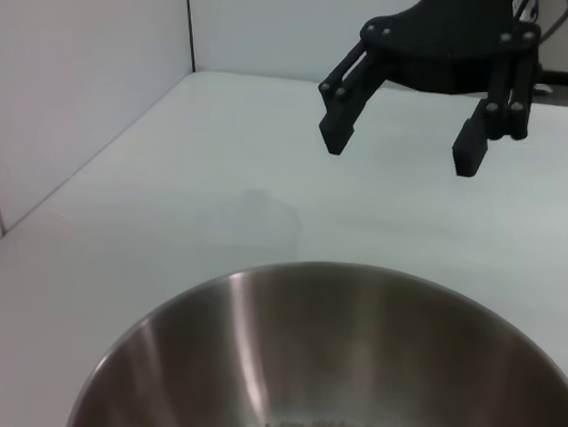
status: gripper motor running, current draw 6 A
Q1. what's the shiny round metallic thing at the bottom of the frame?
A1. a metal bowl

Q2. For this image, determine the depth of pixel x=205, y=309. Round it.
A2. 35cm.

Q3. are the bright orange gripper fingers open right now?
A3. The gripper fingers are black, not orange, and they're open.

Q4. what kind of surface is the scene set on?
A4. a plain white surface

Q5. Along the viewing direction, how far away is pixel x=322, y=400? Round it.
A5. 38cm.

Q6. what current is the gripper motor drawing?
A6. 6 A

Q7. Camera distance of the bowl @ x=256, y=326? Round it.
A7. 37cm.

